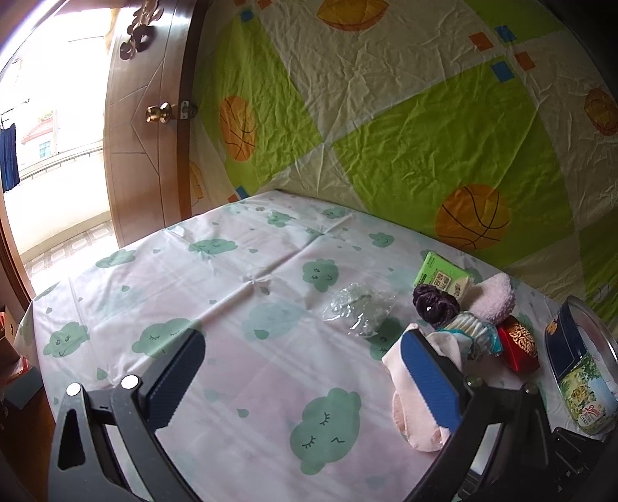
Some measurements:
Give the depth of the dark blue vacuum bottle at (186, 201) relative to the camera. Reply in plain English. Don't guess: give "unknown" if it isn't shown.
unknown
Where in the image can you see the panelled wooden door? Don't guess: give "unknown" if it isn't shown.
(146, 155)
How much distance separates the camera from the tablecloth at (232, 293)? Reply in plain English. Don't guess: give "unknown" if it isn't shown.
In this image, the depth of the tablecloth at (232, 293) is roughly 9.4 inches.
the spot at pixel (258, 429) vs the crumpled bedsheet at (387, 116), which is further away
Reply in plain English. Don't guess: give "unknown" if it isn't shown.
Of the spot at pixel (258, 429) and the crumpled bedsheet at (387, 116), the more remote from the camera is the crumpled bedsheet at (387, 116).
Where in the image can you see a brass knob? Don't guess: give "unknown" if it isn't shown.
(158, 112)
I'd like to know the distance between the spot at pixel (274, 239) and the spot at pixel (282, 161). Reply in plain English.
The direct distance between the spot at pixel (274, 239) and the spot at pixel (282, 161) works out to 9.4 inches.
